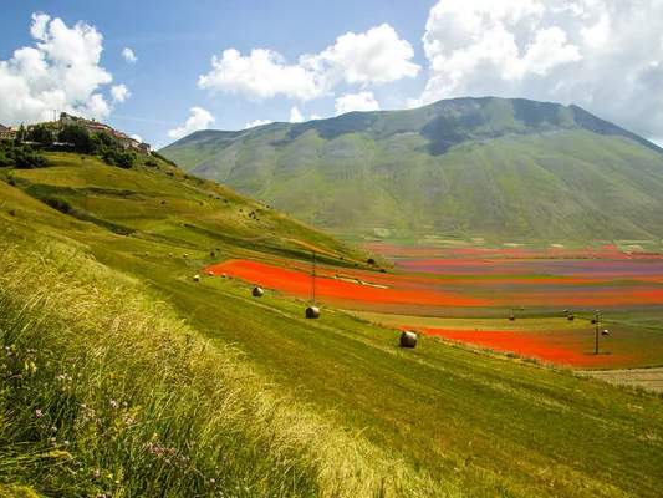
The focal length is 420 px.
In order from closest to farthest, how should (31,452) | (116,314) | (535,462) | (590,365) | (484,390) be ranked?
(31,452) → (116,314) → (535,462) → (484,390) → (590,365)

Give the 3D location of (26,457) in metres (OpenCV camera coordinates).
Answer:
(-3.30, 2.26, 4.58)

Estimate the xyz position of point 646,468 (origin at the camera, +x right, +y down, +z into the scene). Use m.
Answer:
(11.76, 8.22, 15.93)

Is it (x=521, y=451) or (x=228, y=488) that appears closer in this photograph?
(x=228, y=488)

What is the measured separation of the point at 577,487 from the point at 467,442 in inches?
136

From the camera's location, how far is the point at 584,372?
34653 millimetres

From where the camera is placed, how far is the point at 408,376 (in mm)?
21718

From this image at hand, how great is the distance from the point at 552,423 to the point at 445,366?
22.8 feet

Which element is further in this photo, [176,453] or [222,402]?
[222,402]

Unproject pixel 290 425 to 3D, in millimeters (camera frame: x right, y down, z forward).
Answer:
(-808, 3459, 8330)

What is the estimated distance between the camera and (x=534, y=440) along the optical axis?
16.7m

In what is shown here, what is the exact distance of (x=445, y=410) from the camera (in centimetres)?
1791

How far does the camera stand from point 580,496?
42.8ft

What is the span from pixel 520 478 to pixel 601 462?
192 inches

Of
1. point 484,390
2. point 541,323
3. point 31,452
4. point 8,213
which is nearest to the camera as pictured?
point 31,452

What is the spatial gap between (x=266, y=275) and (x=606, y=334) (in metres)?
48.3

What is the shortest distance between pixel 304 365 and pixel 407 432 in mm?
5901

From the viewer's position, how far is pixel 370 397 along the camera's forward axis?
1730 cm

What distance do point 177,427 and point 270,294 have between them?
3897cm

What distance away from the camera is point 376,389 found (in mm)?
18631

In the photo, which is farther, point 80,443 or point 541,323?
point 541,323

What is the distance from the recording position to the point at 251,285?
49330 millimetres

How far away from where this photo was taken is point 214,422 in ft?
21.8
